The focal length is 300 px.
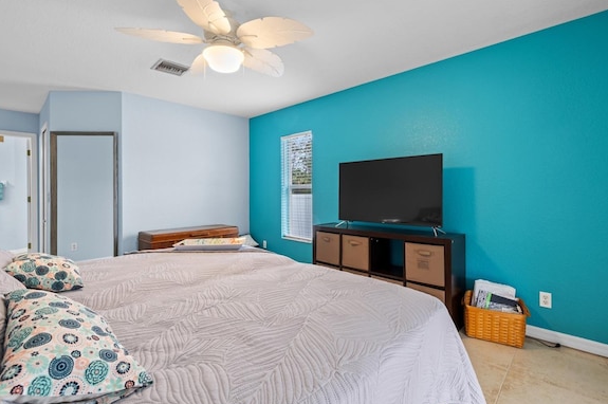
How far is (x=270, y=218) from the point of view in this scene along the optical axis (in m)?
4.89

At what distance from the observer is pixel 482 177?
2.72 metres

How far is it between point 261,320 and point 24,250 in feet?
23.7

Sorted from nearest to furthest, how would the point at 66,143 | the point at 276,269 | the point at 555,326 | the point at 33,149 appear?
the point at 276,269 → the point at 555,326 → the point at 66,143 → the point at 33,149

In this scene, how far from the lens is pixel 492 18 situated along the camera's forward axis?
221cm

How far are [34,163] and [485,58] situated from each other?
261 inches

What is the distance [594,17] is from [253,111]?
3.96 meters

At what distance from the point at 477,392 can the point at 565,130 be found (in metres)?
2.12

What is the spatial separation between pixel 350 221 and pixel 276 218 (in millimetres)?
1598

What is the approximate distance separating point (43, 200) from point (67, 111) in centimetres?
148

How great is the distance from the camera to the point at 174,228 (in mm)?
4276

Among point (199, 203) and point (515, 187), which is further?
point (199, 203)

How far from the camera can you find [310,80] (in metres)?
3.44

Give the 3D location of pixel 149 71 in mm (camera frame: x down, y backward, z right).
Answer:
(-1397, -3244, -1650)

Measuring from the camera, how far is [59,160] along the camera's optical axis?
3.85m

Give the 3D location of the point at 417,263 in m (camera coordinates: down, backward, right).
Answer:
(0.56, -2.70, 1.03)

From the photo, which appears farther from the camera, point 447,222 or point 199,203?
point 199,203

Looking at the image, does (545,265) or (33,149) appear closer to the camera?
(545,265)

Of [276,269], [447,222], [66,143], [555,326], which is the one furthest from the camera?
[66,143]

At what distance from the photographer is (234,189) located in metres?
5.12

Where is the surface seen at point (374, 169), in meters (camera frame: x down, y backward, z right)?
(-0.35, -3.23, 0.77)

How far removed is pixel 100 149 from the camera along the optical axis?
12.9 feet

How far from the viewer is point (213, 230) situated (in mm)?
4259
